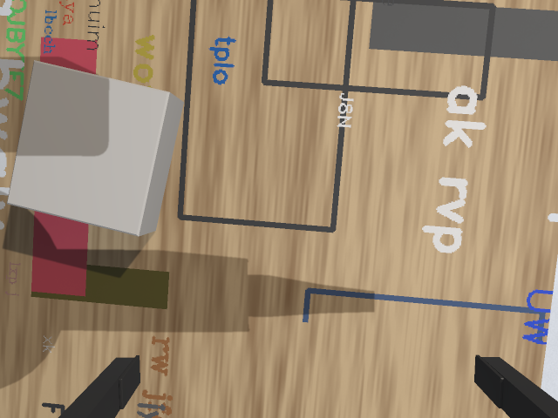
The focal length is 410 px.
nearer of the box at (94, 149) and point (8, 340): the box at (94, 149)
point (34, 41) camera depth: 19.5 cm
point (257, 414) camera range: 20.2 cm
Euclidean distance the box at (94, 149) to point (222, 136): 5.7 cm
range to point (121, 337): 20.3 cm
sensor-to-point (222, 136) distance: 19.4 cm
